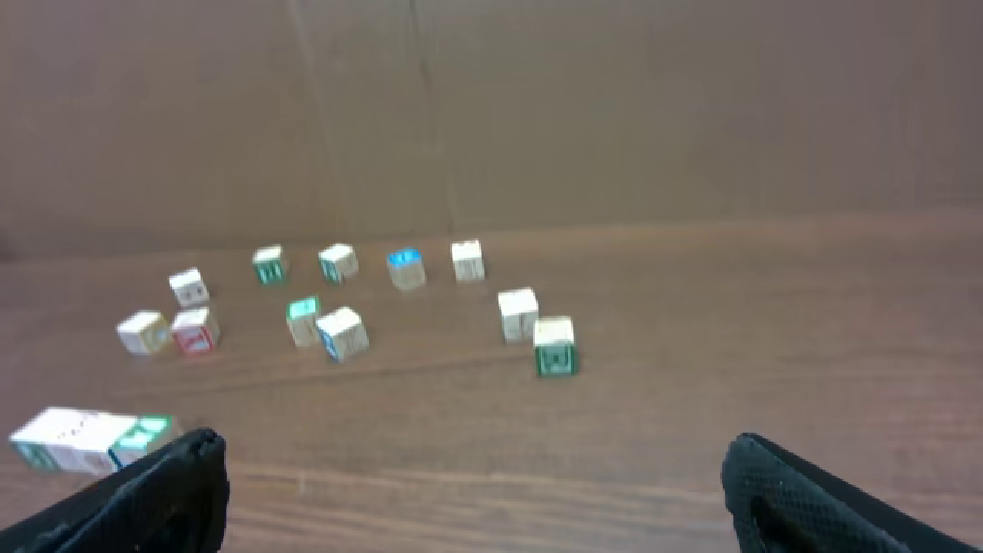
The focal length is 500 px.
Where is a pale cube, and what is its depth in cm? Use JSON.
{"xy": [145, 335], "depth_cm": 47.7}
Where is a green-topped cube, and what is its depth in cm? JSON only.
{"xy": [555, 344], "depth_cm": 36.5}
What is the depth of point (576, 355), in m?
0.39
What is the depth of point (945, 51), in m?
0.47
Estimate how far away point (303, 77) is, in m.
0.59
